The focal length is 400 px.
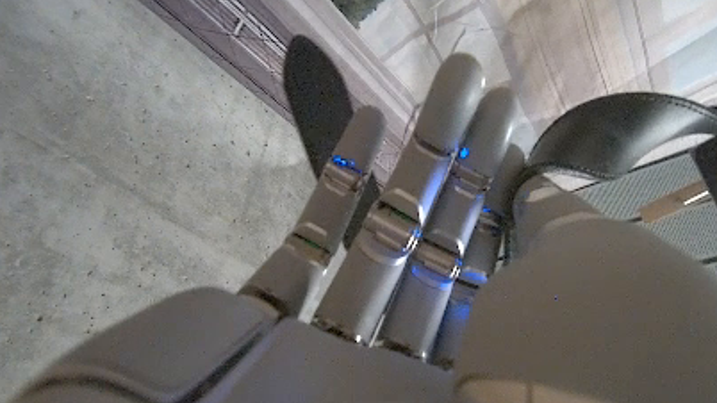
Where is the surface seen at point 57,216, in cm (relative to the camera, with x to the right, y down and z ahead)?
(-36.9, 2.3, 55.5)

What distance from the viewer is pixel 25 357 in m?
0.483

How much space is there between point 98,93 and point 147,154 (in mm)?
92

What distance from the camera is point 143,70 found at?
28.21 inches

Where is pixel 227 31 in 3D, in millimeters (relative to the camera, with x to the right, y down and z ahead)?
(-181, -220, 638)

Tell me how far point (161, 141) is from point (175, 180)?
60 mm

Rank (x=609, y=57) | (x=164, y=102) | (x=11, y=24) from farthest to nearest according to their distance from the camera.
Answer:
1. (x=164, y=102)
2. (x=11, y=24)
3. (x=609, y=57)

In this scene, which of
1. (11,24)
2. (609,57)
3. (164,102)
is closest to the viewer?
(609,57)

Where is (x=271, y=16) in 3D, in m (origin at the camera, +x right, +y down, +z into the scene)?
(-0.115, -0.236, 0.621)

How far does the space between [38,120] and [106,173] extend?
0.087m

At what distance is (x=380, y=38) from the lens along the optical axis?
63.3 centimetres

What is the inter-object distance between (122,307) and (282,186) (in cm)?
37.2

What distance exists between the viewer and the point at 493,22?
1.809 feet

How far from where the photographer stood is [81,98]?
0.629m

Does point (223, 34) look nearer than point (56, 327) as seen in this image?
No

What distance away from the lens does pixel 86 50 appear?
2.156 feet

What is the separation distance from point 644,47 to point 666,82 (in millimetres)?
84

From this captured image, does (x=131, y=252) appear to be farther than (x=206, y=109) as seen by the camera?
No

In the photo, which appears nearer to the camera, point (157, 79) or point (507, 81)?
point (507, 81)

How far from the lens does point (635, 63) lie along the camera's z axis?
52.5cm

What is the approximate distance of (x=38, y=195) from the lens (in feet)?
1.800

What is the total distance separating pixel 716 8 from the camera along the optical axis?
46.0 centimetres

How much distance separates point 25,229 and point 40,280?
59 millimetres
